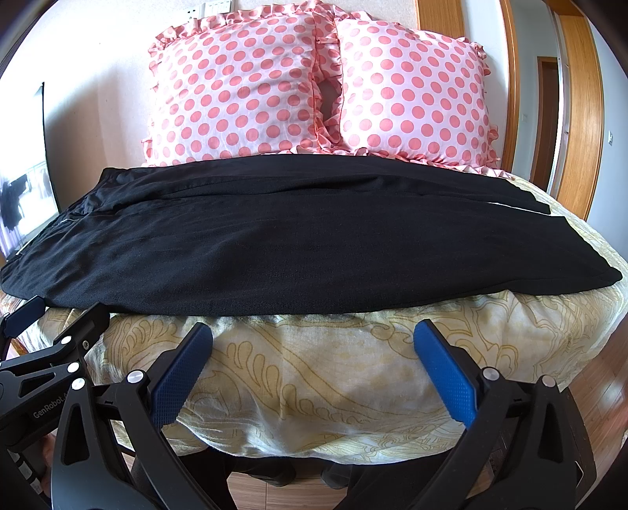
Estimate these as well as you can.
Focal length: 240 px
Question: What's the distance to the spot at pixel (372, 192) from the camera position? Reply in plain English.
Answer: Somewhere near 25.8 cm.

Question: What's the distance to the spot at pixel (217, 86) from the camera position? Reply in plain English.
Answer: Somewhere near 41.3 cm.

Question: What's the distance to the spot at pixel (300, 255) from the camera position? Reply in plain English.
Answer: Somewhere near 16.5 cm.

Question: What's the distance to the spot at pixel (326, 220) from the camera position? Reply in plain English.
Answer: Somewhere near 20.8 cm.

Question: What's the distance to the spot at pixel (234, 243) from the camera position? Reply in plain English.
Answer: Somewhere near 18.0 cm.

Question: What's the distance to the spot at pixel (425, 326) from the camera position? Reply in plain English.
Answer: Somewhere near 9.9 cm.

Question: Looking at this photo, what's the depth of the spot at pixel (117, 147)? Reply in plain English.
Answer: Roughly 55.6 cm from the viewpoint.

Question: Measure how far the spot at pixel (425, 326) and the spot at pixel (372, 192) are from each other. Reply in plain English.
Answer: 19.0 cm

